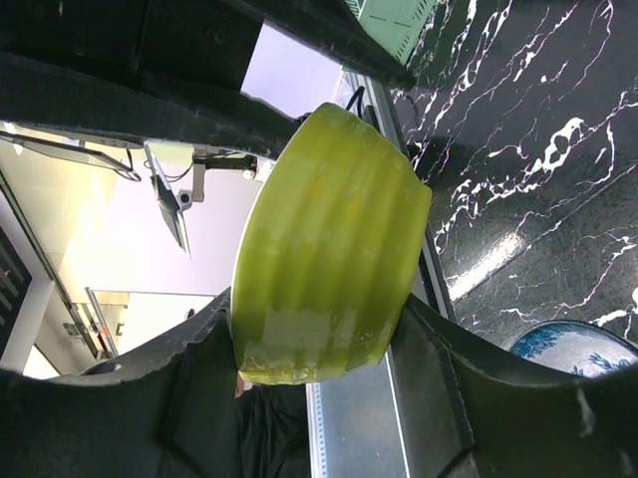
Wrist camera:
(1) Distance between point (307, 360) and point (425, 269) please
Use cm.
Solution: Looks like 36.9 cm.
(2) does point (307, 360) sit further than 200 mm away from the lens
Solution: Nope.
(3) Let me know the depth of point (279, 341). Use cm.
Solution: The camera is 11.5 cm from point (279, 341).
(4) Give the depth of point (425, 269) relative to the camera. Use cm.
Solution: Around 46.9 cm.
